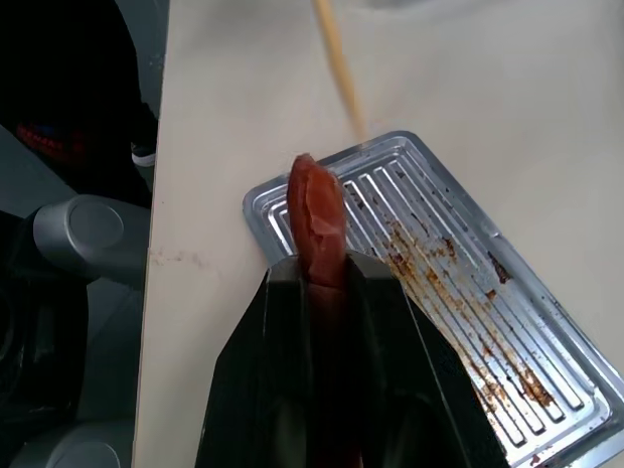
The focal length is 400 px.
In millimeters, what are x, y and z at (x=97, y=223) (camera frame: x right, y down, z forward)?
(-236, -11, 431)

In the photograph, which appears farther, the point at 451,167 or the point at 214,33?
the point at 214,33

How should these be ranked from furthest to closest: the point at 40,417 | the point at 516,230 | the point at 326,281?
1. the point at 40,417
2. the point at 516,230
3. the point at 326,281

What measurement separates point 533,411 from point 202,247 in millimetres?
226

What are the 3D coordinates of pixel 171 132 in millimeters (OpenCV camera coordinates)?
(-114, -83, 320)

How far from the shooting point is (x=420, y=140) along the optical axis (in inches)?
11.84

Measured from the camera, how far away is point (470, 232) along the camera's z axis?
267mm

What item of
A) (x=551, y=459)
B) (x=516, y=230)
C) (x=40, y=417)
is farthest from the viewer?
(x=40, y=417)

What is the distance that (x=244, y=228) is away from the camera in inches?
11.31

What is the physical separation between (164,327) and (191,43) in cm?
26.8

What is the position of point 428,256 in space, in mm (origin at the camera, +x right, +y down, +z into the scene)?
(76, 14, 264)

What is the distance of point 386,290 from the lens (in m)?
0.07

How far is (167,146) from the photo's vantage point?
0.31m

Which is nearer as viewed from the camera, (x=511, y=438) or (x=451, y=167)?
(x=511, y=438)

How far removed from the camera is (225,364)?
64mm

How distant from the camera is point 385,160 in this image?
0.984 feet

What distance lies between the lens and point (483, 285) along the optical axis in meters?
0.25

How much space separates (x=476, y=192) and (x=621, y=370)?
134 mm

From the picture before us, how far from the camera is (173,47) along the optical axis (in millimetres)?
364

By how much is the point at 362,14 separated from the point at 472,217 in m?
0.23

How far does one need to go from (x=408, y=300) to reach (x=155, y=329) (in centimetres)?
22.4

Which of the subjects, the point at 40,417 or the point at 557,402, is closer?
the point at 557,402

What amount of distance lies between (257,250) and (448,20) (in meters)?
0.28
